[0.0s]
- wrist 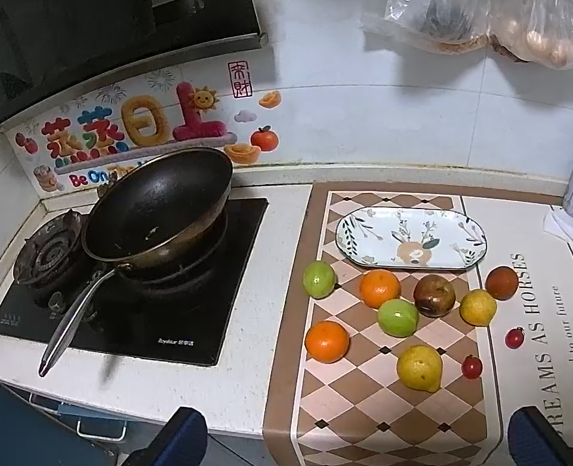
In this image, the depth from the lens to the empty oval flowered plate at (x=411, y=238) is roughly 0.648 m.
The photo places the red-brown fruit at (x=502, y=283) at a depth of 0.505 m.
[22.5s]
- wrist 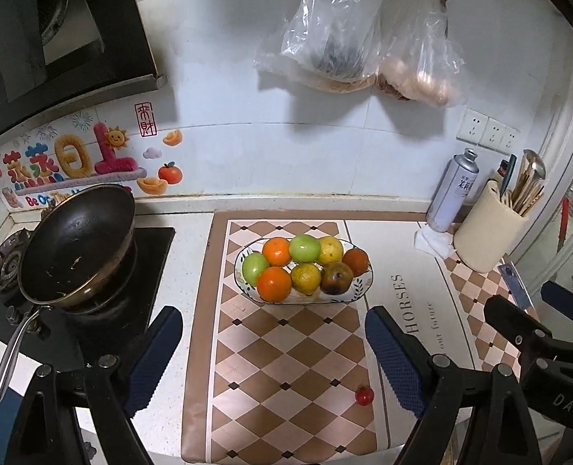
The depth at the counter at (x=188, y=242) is 0.552 m.
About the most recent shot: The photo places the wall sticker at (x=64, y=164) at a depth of 0.466 m.
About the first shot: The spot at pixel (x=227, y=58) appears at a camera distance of 0.668 m.
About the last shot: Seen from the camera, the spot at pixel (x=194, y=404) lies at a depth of 0.315 m.
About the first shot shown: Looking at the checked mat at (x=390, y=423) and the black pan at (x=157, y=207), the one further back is the black pan.
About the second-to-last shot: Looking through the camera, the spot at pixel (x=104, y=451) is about 1.069 m away.
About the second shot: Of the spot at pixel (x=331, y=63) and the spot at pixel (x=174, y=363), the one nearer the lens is the spot at pixel (x=331, y=63).
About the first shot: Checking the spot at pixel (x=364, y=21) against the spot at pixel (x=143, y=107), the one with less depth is the spot at pixel (x=364, y=21).
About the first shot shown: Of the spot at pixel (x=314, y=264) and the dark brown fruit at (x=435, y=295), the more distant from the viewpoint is the spot at pixel (x=314, y=264).
